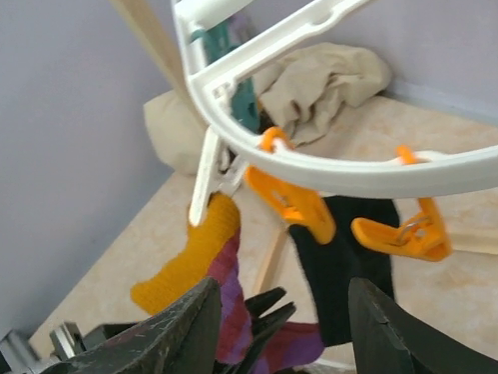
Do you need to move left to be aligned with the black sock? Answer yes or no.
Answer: no
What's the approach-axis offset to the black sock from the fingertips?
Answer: About 4.6 centimetres, forward only.
